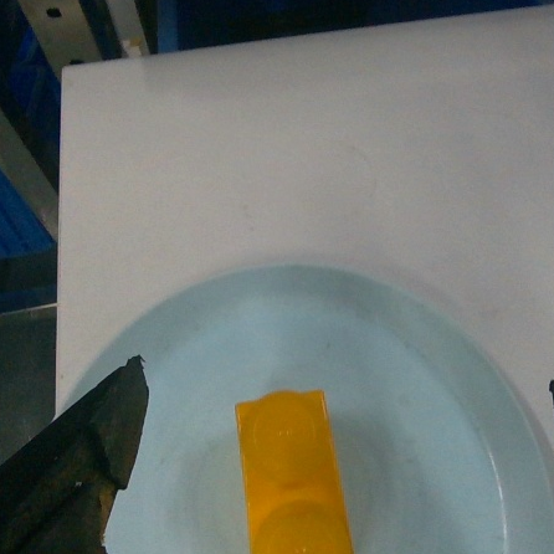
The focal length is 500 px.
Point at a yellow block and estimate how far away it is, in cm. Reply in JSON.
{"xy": [295, 475], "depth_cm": 14.3}
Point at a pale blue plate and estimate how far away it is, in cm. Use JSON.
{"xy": [419, 334], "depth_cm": 21.0}
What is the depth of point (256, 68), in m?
0.315
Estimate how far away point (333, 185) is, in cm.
26.5
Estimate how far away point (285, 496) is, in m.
0.142
